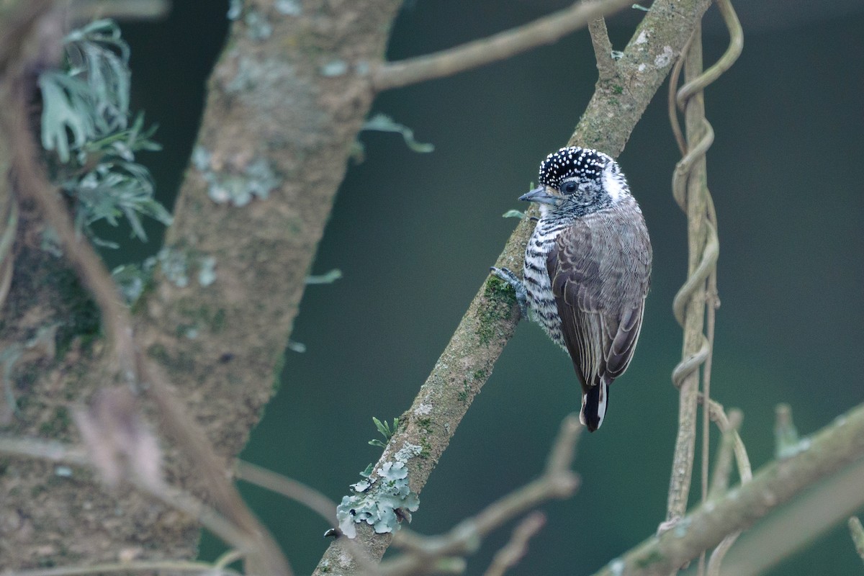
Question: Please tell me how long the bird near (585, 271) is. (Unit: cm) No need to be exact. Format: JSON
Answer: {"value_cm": 9}

